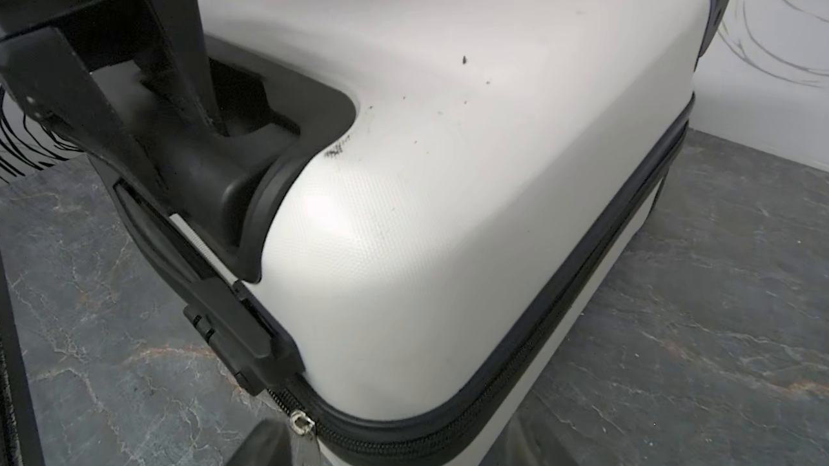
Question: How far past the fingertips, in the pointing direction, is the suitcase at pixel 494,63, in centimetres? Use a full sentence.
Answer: Along where the gripper points, the separation between its tips and the suitcase at pixel 494,63 is 12.3 centimetres.

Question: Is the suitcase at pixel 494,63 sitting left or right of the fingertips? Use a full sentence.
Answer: From the hand's current position, the suitcase at pixel 494,63 is to the right.

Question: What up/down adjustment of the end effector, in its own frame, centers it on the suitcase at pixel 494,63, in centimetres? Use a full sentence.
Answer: The gripper's vertical error to the suitcase at pixel 494,63, expressed in its own frame, is 5.1 centimetres up.

